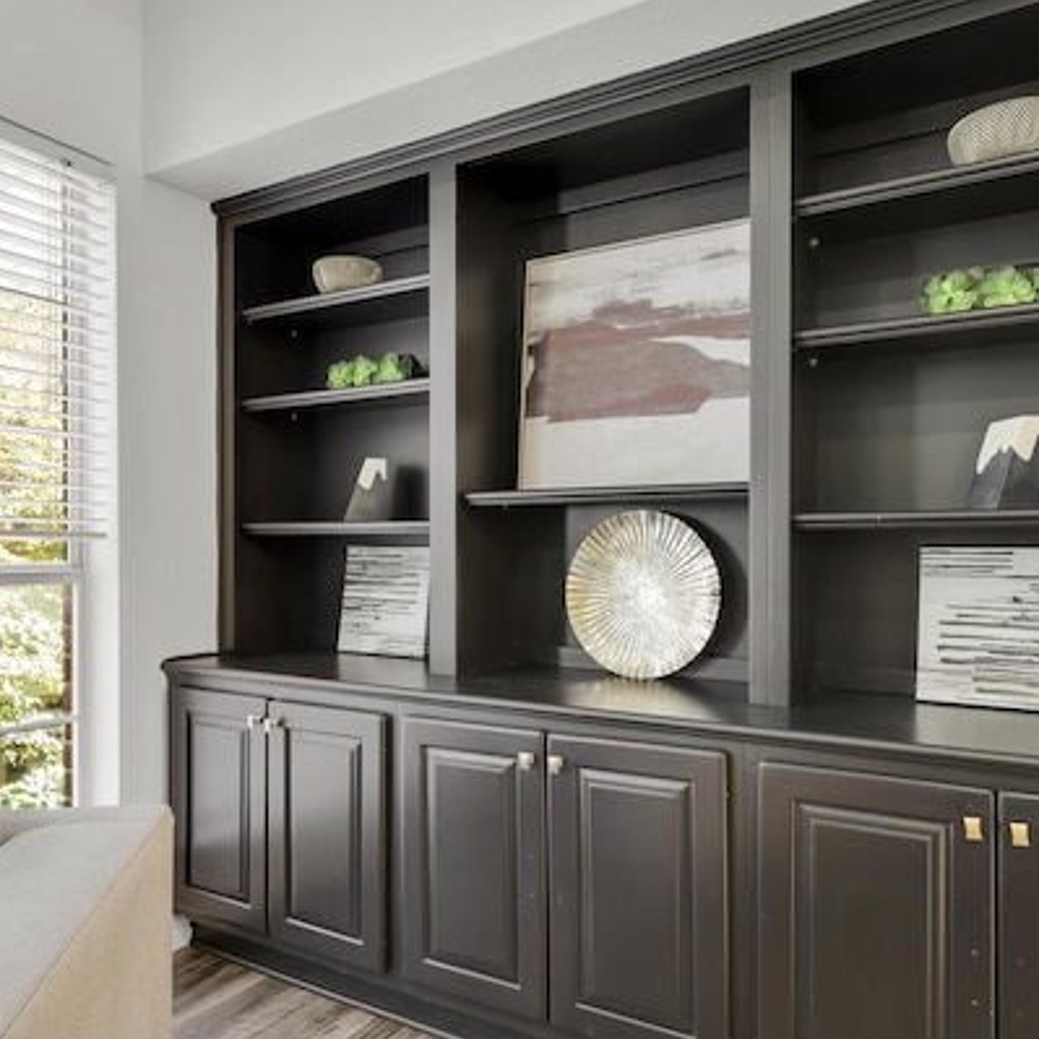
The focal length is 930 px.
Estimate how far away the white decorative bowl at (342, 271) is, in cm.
286.3
